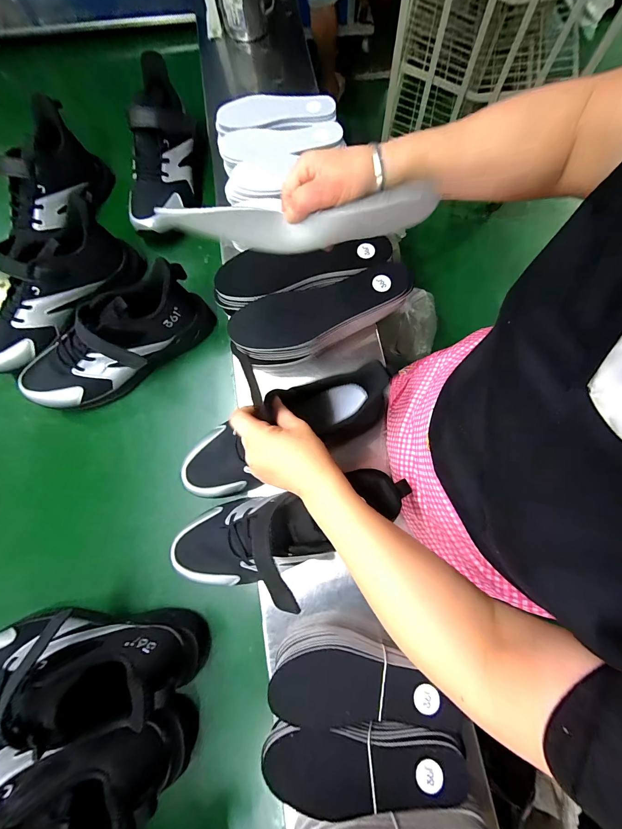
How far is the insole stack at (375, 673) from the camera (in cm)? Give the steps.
Edges: (270, 707), (464, 716)
Real size across the line of sight ~ 22.7 cm
Apparent size = sqrt((464 - 270)**2 + (716 - 707)**2) = 194 px
Focal length ~ 310 px
Distance = focal length * real size / apparent size = 310 * 22.7 / 194 = 36.3 cm
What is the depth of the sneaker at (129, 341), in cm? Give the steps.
Edges: (20, 391), (186, 275)
Real size across the line of sight ~ 29.9 cm
Apparent size = sqrt((186 - 20)**2 + (391 - 275)**2) = 203 px
Distance = focal length * real size / apparent size = 310 * 29.9 / 203 = 45.7 cm
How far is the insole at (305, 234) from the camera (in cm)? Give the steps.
Edges: (160, 226), (440, 199)
Real size across the line of sight ~ 26.8 cm
Apparent size = sqrt((440 - 160)**2 + (226 - 199)**2) = 281 px
Distance = focal length * real size / apparent size = 310 * 26.8 / 281 = 29.6 cm
